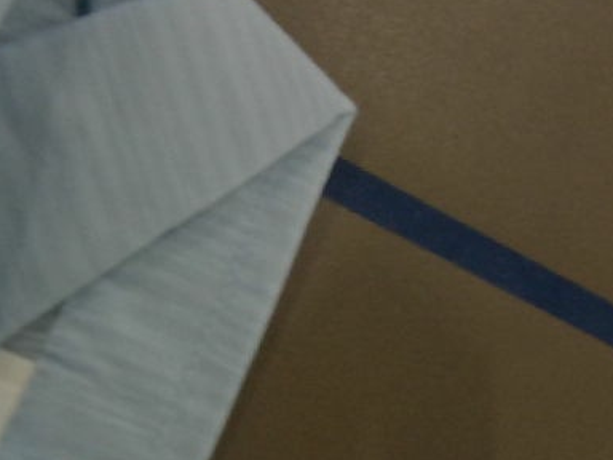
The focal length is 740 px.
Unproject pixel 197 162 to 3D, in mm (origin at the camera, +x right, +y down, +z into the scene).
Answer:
(-22, -14, 147)

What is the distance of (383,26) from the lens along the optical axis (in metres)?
0.171

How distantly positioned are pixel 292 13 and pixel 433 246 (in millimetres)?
61

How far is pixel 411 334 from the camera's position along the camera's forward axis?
169 millimetres

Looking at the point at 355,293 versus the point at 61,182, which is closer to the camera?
the point at 61,182

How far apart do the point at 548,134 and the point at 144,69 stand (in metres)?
0.100

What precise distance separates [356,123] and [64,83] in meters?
0.064

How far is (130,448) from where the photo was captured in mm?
144

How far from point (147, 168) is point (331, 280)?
1.86 inches

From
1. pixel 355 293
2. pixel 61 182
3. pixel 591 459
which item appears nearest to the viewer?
pixel 61 182

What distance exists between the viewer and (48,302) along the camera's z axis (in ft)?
0.457

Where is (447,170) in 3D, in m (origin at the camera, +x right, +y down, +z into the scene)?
(0.033, -0.014, 0.175)

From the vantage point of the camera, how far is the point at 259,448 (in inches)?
6.09

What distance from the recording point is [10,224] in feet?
0.452

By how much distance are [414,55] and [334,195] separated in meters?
0.039

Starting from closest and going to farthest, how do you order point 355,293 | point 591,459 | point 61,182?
point 61,182, point 355,293, point 591,459

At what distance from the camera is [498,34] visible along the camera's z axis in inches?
7.18

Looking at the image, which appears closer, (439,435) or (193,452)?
(193,452)

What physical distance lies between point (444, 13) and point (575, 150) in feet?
0.158

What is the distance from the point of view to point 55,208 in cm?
14.0

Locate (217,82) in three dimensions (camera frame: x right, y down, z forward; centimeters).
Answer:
(-1.8, -3.0, 15.0)

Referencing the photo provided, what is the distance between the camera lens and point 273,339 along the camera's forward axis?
0.516 feet
